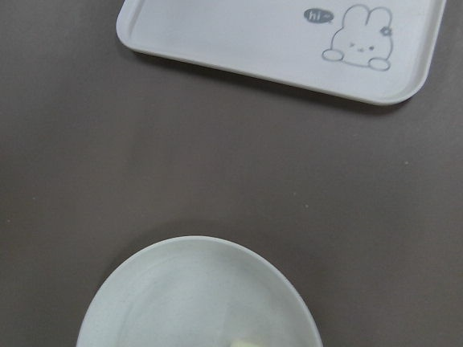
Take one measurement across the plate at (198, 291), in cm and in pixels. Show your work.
Physical size ≈ 16.4 cm
Edge pixels: (98, 291), (296, 291)
Apparent size = 296 − 98 = 198 px
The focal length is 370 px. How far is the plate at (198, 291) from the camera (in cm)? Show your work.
Depth = focal length × physical size / apparent size = 370 × 16.4 / 198 = 30.6 cm
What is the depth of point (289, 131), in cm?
34.0
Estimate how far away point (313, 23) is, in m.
0.361
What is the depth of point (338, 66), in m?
0.344
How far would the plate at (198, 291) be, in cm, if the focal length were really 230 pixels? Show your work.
Depth = focal length × physical size / apparent size = 230 × 16.4 / 198 = 19.1 cm
